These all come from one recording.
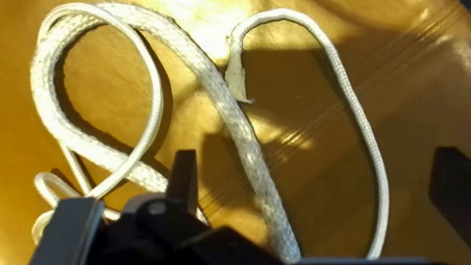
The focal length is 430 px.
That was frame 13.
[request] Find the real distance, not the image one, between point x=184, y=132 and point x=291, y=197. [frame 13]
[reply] 83 millimeters
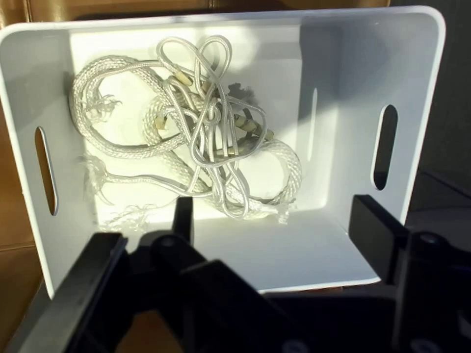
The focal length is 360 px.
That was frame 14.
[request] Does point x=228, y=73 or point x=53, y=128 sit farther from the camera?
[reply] point x=228, y=73
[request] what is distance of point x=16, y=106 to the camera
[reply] 298 millimeters
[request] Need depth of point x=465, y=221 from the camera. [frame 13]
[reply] 136 millimeters
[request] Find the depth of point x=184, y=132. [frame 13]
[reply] 292 millimeters
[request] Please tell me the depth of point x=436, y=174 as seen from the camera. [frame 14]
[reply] 1475 millimeters
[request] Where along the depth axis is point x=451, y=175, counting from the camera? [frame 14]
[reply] 1548 millimeters
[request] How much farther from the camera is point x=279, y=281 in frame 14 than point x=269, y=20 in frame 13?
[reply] 145 millimeters
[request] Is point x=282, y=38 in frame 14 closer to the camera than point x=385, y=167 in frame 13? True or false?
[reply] false
